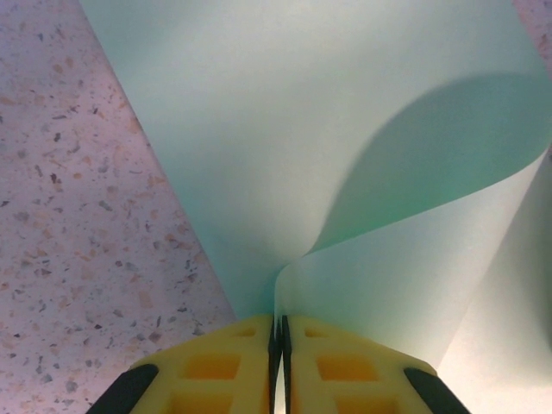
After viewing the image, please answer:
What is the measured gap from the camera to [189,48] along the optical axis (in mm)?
81

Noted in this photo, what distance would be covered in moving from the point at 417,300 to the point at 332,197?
39mm

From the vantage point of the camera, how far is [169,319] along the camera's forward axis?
94 millimetres

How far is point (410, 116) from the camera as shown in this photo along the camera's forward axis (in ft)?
0.285

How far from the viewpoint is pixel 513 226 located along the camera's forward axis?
0.307 ft

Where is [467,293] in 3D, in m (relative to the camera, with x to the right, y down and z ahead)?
(0.055, 0.025, 0.096)

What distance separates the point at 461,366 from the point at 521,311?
0.079 feet

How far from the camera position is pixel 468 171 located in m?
0.090

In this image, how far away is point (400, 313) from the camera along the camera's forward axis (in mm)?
95

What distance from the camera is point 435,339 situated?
0.097 meters

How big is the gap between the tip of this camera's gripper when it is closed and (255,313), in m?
0.008

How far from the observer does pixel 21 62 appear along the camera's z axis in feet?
0.266

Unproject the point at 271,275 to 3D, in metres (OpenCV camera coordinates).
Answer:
(-0.001, 0.019, 0.092)

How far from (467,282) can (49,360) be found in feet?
0.397

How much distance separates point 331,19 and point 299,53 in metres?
0.011

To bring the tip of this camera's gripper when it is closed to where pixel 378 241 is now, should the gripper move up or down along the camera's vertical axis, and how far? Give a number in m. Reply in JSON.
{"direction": "up", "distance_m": 0.025}

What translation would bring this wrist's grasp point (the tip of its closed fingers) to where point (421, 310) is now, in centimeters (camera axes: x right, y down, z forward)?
(4.0, -0.4, 0.2)

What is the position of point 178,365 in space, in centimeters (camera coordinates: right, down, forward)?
(-1.8, 3.0, 6.2)

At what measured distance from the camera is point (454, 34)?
8.4 centimetres

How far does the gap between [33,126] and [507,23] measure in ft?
0.403

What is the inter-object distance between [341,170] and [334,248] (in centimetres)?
2.1

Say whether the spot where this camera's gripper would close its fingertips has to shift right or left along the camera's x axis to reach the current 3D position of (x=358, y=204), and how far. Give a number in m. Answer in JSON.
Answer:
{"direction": "right", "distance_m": 0.021}
